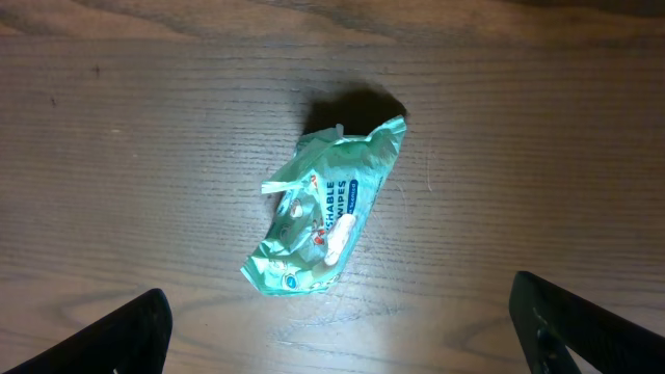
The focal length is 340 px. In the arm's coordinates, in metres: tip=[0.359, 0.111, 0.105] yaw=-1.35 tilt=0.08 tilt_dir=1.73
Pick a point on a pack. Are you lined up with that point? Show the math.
Pack: at (324, 210)
Spot straight below the gripper: (342, 199)
Offset right in the image ≈ -0.008 m
Offset up in the image ≈ -0.005 m
Image right, in the arm's axes = (cos(yaw), sin(yaw)) = (cos(-1.35), sin(-1.35)) = (0.219, -0.976)
Image up, in the arm's axes = (-sin(yaw), cos(yaw)) = (0.976, 0.219)
Move = offset right × image right + offset up × image up = -0.008 × (0.219, -0.976) + (-0.005) × (0.976, 0.219) = (-0.007, 0.007) m
Goal = tip + move = (0.359, 0.111) + (-0.007, 0.007) = (0.352, 0.118) m
Distance to move = √((-0.007)² + 0.007²) = 0.010 m
Lined up (within 0.02 m)? 0.010 < 0.02, so yes
